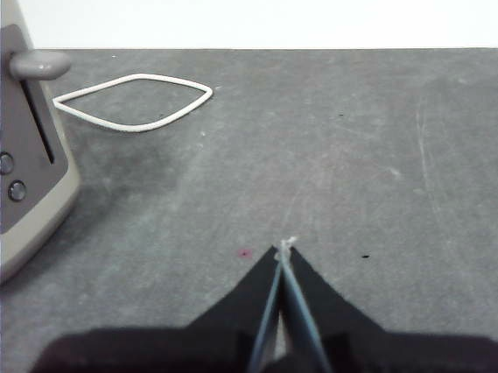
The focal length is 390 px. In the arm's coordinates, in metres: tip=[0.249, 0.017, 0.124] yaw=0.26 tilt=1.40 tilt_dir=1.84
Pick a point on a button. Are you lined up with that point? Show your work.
Button: pixel (16, 192)
Where the gripper would land if lowered straight down: below the picture
Gap right in the picture ≈ -0.173 m
Gap up in the picture ≈ 0.110 m
Picture right, in the arm's axes = (cos(yaw), sin(yaw)) = (cos(0.26), sin(0.26)) = (0.966, 0.257)
Picture up, in the arm's axes = (-sin(yaw), cos(yaw)) = (-0.257, 0.966)
Move = gap right × picture right + gap up × picture up = -0.173 × (0.966, 0.257) + 0.110 × (-0.257, 0.966) = (-0.195, 0.062) m
Target = tip + move = (0.249, 0.017) + (-0.195, 0.062) = (0.054, 0.079) m
Distance to move = √((-0.195)² + 0.062²) = 0.205 m
Lined up (within 0.02 m)? 0.205 ≥ 0.02, so no
